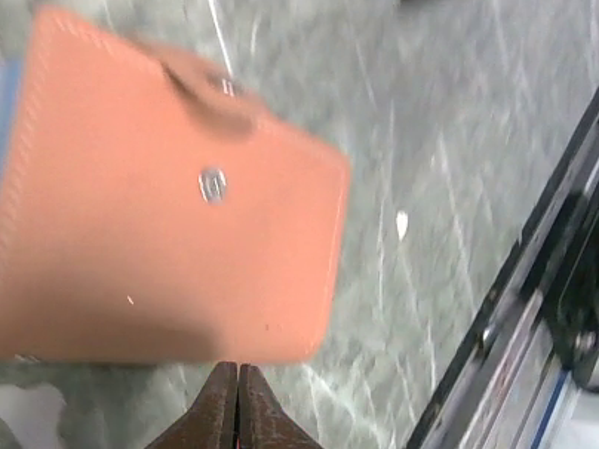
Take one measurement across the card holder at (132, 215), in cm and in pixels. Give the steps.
Actual size ≈ 7.8 cm
Opposite edges: (134, 362), (142, 43)
Size in the image = √((142 − 134)² + (362 − 43)²) = 319 px
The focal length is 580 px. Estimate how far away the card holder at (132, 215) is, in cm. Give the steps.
Depth = focal length × actual size / size in the image = 580 × 7.8 / 319 = 14.2 cm
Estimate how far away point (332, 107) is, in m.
0.229
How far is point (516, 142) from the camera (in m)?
0.339
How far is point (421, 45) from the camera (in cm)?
27.4
